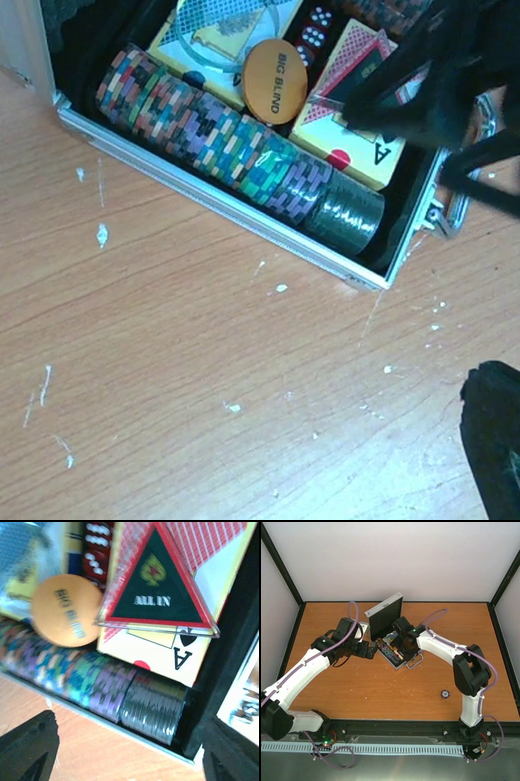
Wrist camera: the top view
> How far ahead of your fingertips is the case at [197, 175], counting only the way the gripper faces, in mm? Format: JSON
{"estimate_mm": 197}
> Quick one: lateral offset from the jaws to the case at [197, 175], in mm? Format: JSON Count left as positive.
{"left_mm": 16}
